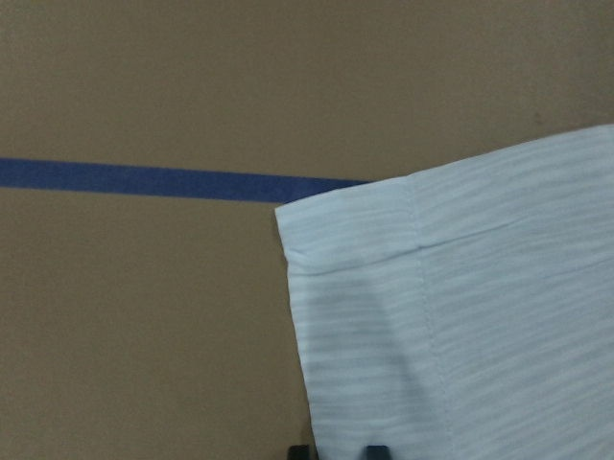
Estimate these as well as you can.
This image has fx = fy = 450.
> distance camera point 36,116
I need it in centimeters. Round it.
~15 cm
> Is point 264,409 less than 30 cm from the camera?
yes
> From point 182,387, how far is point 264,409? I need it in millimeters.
~29 mm
